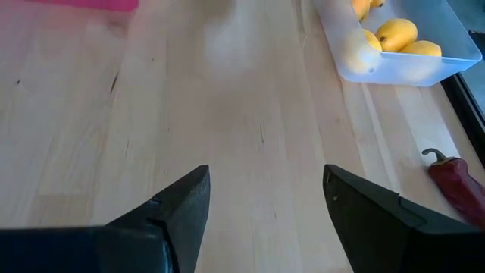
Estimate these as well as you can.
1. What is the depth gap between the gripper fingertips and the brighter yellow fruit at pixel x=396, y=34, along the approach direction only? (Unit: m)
0.29
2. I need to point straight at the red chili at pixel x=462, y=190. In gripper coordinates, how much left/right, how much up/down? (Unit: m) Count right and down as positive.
[0.24, 0.10]
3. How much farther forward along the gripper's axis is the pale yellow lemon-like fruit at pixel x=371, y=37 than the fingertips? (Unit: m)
0.26
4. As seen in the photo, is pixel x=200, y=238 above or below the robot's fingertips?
below
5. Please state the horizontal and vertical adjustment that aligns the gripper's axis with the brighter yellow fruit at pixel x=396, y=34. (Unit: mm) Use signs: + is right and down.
[213, -68]
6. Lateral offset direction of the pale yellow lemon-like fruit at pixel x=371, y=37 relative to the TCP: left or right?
right
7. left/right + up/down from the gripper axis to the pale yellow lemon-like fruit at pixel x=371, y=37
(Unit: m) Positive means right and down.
[0.16, -0.06]
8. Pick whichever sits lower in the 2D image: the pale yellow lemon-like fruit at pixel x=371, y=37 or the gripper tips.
the gripper tips
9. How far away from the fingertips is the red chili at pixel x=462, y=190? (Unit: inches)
12
